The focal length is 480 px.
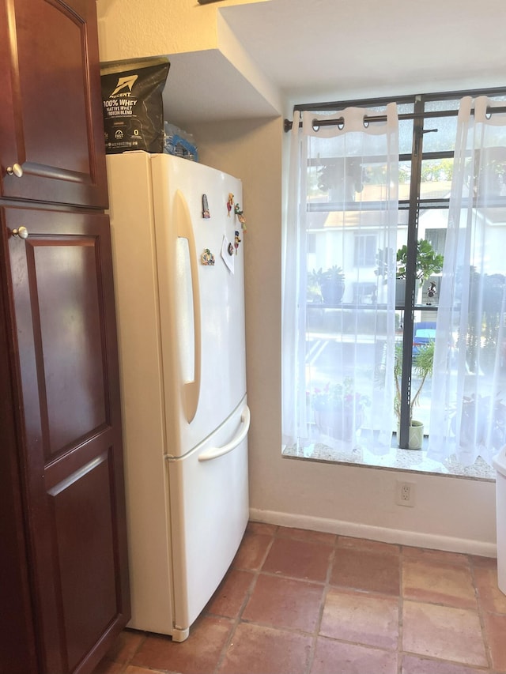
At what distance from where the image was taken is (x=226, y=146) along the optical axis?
2.21 metres

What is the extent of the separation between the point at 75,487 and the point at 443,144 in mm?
2025

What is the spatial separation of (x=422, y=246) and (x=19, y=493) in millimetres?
1904

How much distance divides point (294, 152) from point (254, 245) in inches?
17.6

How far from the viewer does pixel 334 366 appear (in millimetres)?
2277

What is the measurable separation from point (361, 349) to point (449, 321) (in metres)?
0.39

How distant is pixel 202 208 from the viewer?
1.68 metres

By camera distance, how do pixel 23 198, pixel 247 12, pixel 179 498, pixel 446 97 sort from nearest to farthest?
pixel 23 198, pixel 247 12, pixel 179 498, pixel 446 97

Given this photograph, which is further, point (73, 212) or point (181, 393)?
point (181, 393)

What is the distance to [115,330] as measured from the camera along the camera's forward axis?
62.7 inches

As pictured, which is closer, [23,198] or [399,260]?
[23,198]

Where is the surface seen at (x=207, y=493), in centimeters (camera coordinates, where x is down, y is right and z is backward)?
(60, -17, -185)

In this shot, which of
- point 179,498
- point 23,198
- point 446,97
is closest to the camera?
point 23,198

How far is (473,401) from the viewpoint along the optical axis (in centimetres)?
212

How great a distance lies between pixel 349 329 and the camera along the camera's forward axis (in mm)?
2221

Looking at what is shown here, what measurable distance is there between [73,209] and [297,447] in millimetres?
1631

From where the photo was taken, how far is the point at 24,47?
115 centimetres

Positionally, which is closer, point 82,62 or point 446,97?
point 82,62

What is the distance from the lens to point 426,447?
2.44 meters

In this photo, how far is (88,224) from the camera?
1.42 metres

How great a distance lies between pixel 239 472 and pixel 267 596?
1.70ft

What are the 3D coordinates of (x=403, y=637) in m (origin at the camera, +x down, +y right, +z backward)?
(1.12, 0.56, -1.80)

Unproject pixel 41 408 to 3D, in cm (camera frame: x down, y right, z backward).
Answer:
(18, -55, -126)
